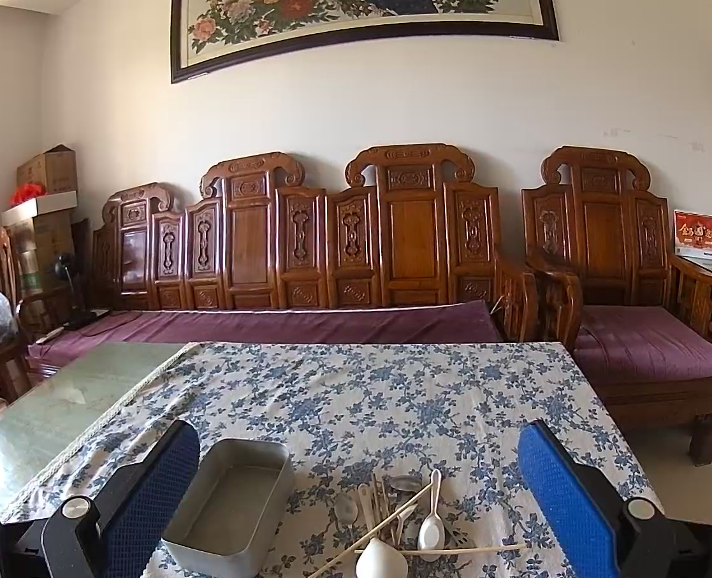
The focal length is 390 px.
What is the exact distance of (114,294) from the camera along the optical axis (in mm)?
1875

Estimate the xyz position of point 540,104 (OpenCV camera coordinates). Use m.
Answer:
(0.765, -0.788, 1.386)

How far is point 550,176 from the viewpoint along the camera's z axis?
1.419 metres

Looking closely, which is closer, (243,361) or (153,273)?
(243,361)

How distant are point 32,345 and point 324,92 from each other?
5.863 ft

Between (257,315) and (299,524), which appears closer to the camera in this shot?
(299,524)

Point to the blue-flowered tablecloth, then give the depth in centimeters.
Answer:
[394, 397], 71.6 centimeters

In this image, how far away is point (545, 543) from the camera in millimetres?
349

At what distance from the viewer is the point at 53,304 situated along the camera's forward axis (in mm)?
1601

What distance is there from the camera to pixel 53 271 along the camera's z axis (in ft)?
5.496

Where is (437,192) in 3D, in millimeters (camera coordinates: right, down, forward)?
(323, -389, 1514)

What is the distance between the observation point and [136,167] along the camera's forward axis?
1807mm

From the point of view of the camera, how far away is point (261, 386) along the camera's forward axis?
2.596ft

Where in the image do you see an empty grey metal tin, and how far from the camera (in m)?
(231, 508), 0.453 m

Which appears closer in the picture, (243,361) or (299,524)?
(299,524)

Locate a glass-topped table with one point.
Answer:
(62, 403)

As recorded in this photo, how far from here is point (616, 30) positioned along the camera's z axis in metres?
1.192

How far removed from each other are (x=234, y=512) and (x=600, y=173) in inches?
66.21

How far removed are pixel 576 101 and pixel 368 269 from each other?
1172 millimetres

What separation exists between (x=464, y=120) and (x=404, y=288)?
0.745 meters
